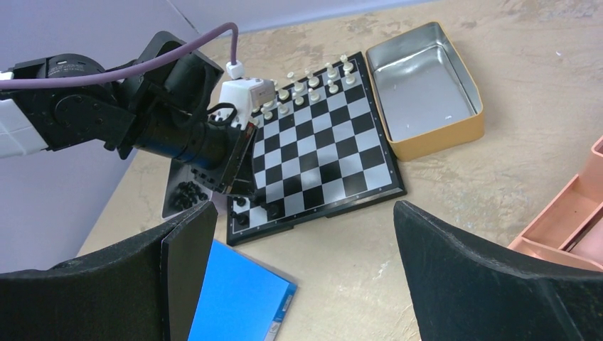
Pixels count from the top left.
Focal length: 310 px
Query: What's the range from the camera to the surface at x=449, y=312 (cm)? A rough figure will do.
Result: 9cm
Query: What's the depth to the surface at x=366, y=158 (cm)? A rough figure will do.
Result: 43cm
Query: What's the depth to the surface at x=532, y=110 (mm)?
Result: 374mm
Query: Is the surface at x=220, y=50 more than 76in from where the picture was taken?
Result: no
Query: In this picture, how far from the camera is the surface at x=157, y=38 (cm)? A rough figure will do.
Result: 29cm
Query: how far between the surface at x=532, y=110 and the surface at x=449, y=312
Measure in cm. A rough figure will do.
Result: 38cm
